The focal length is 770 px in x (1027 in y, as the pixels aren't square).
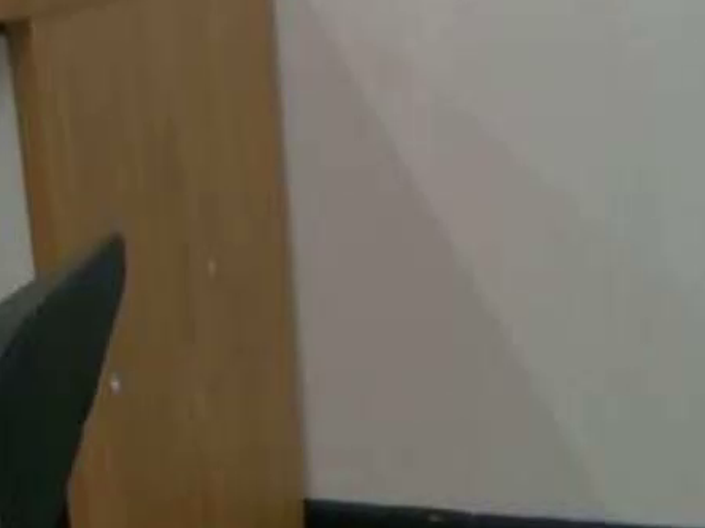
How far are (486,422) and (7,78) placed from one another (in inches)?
18.95

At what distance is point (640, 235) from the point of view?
0.608 m

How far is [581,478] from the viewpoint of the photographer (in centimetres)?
69.1

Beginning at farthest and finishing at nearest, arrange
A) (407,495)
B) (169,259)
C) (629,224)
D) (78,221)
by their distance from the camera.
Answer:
(407,495), (629,224), (169,259), (78,221)

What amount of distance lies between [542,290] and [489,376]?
7.8 cm

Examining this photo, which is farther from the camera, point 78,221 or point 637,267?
point 637,267

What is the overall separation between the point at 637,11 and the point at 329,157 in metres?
0.264

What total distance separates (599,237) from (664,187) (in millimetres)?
58

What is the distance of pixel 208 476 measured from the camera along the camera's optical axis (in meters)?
0.525

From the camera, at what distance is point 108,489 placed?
0.403 meters

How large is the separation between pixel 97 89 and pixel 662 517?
1.796 feet

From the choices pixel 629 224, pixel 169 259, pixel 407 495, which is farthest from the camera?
pixel 407 495

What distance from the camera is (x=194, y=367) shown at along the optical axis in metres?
0.501

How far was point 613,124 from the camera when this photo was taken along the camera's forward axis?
0.587 meters

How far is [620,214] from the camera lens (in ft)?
1.996

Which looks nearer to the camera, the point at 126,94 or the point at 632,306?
the point at 126,94

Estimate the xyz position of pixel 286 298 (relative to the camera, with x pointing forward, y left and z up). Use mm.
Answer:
(682, 57, -22)

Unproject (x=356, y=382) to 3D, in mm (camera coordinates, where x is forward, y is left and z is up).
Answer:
(722, -4, -80)

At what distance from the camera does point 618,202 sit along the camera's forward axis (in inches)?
23.82

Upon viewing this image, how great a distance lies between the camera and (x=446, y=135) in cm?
62.8

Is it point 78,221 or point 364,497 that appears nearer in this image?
point 78,221

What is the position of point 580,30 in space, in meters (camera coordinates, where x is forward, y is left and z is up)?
(0.573, -0.174, 0.133)

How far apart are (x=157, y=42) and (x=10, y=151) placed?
0.122m
